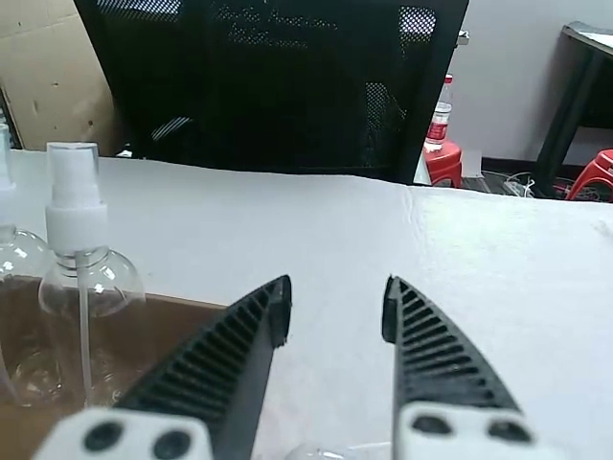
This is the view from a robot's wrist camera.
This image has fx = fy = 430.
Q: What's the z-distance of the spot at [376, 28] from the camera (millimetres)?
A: I'd estimate 476 millimetres.
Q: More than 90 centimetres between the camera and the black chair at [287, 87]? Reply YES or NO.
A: NO
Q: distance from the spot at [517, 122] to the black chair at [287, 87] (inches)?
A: It comes to 72.2 inches.
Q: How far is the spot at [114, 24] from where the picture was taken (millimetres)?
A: Roughly 523 millimetres.
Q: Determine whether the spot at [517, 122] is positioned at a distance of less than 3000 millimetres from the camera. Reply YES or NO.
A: YES
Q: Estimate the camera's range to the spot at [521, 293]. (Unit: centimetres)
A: I'd estimate 36.4 centimetres.
